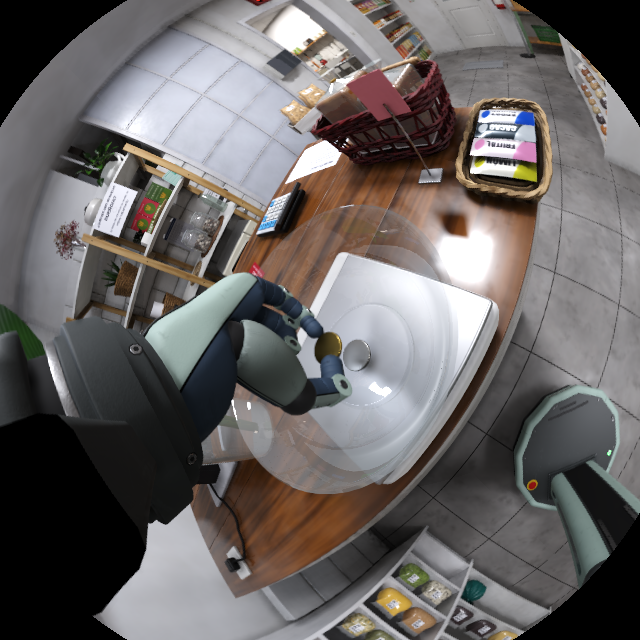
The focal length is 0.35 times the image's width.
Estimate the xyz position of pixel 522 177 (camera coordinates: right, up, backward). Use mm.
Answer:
(220, 154, -137)

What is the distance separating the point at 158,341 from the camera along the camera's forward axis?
54 mm

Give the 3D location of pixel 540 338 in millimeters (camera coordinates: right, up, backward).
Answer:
(1073, -90, -718)

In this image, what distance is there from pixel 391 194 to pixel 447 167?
94 mm

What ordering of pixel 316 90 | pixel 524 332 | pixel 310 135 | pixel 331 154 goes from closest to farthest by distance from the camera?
pixel 331 154 → pixel 524 332 → pixel 316 90 → pixel 310 135

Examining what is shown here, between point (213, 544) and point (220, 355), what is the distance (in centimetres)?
78.3

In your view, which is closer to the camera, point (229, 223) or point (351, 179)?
point (351, 179)

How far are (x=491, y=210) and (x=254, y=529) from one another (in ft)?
2.030

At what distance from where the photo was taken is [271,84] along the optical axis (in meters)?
1.249

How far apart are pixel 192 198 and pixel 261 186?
2.053 feet

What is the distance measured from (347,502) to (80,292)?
5.974 feet

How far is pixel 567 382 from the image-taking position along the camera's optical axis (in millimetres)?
558

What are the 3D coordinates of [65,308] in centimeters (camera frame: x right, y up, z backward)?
(-214.2, 9.7, -100.9)

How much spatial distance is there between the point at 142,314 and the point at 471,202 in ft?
7.102

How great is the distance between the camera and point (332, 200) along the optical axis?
1.236 feet

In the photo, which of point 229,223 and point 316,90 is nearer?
point 316,90

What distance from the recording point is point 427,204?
0.774 feet

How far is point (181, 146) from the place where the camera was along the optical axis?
1172 mm

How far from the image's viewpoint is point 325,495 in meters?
0.224

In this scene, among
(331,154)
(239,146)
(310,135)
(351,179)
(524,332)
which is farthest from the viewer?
(310,135)

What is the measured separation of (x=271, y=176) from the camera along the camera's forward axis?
174.0cm

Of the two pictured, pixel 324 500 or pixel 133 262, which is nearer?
pixel 324 500

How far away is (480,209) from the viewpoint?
0.185m
